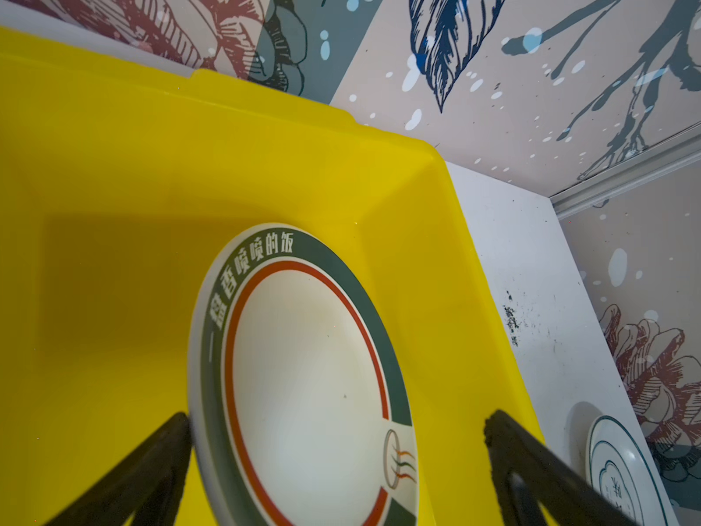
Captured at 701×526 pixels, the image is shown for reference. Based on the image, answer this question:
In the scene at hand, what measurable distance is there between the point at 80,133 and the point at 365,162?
149 millimetres

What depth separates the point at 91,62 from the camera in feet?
0.331

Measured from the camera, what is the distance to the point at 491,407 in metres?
0.180

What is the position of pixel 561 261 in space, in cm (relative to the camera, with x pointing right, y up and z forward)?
(36.8, 0.2, 53.6)

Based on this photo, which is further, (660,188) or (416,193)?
(660,188)

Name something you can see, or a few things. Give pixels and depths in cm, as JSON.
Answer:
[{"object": "bin", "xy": [101, 182], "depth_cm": 14.1}]

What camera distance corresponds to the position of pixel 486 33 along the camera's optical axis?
0.291m

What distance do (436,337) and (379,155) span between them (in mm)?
122

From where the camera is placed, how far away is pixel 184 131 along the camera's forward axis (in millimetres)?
133

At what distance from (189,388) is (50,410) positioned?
0.336 feet

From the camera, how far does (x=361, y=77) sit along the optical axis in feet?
0.991

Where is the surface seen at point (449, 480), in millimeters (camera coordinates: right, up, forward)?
(66, -136, 204)

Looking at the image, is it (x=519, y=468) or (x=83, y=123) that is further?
(x=83, y=123)

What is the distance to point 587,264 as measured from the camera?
0.612 meters

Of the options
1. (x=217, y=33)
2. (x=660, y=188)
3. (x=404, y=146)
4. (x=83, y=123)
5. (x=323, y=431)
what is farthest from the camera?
(x=660, y=188)

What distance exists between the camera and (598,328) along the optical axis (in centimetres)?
53.1

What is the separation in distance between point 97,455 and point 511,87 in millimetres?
473

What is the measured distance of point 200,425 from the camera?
8.4 cm
